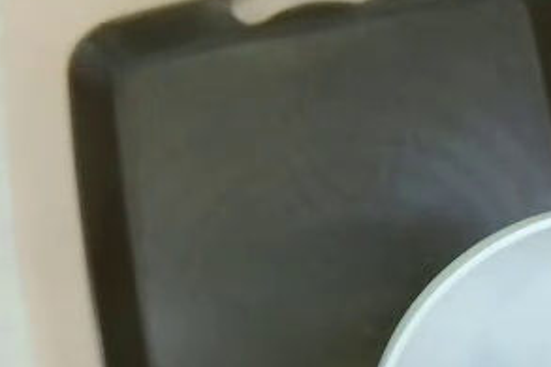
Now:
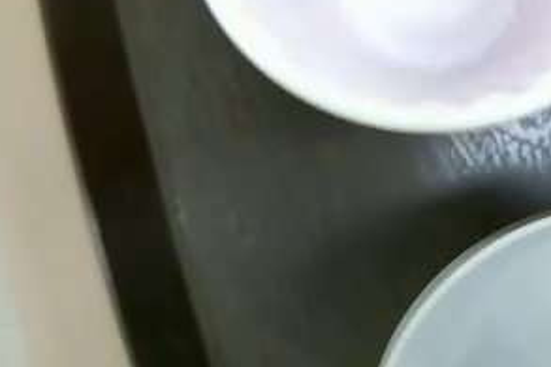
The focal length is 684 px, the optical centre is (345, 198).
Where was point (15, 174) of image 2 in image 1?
[54, 324]
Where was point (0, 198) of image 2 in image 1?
[42, 338]
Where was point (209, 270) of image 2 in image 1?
out of view
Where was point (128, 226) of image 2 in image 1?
out of view
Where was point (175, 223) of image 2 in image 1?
out of view
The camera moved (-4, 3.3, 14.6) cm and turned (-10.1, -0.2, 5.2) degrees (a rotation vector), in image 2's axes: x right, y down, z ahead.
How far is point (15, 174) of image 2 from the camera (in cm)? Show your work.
Match in image 1: (54, 324)
Lens distortion: too large to triangulate
Depth ≈ 25.4 cm
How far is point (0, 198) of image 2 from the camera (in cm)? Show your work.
Match in image 1: (42, 338)
Lens distortion: too large to triangulate
Depth ≈ 25.6 cm
